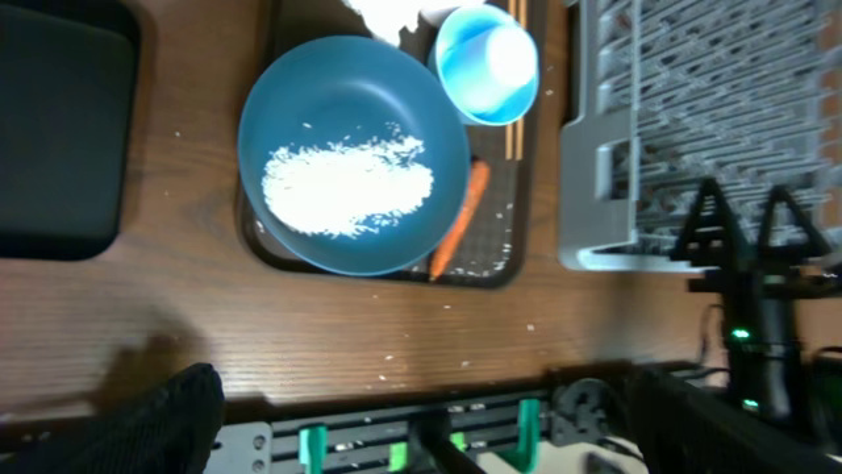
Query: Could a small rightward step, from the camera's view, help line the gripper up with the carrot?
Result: yes
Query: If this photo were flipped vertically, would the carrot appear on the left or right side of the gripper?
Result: right
